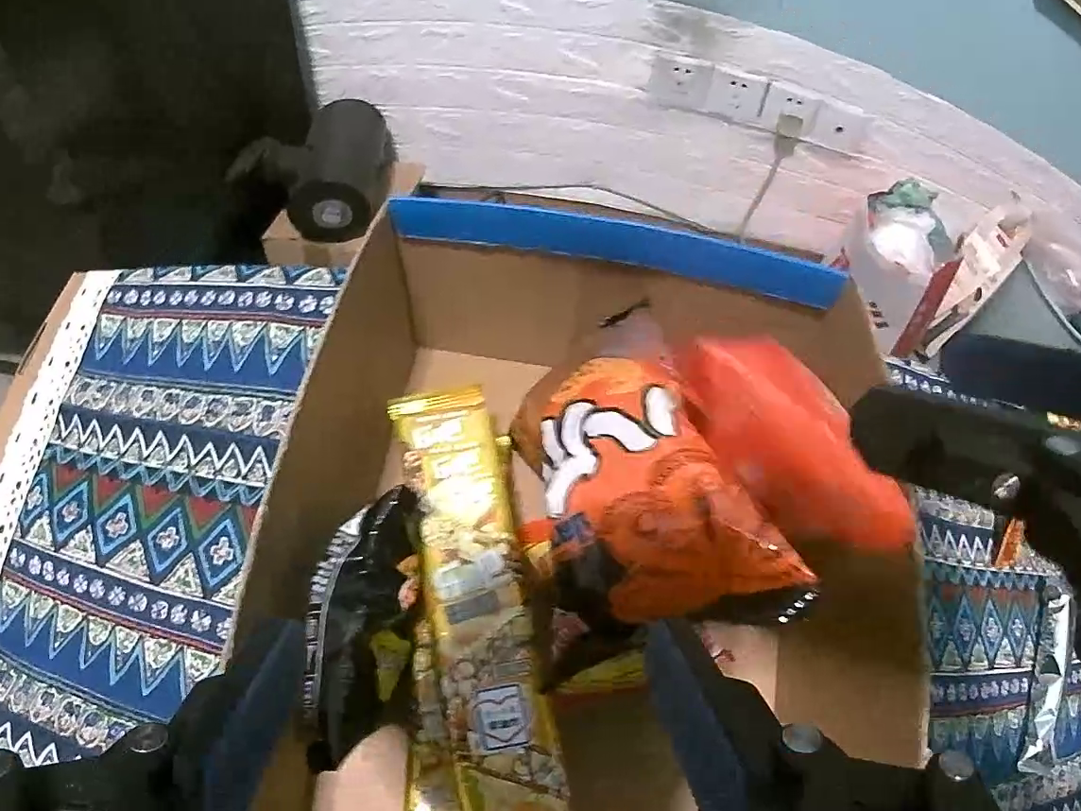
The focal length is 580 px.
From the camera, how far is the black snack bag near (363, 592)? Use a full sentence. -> The black snack bag near (363, 592) has a depth from the camera of 19.4 cm.
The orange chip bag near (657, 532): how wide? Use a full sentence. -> The estimated width of the orange chip bag near (657, 532) is 6.5 cm.
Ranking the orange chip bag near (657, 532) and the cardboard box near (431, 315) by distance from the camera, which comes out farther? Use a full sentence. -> Depth comparison of the orange chip bag near (657, 532) and the cardboard box near (431, 315): the farther is the cardboard box.
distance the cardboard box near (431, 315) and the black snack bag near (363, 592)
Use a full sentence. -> The cardboard box near (431, 315) and the black snack bag near (363, 592) sit about 17.1 cm from each other.
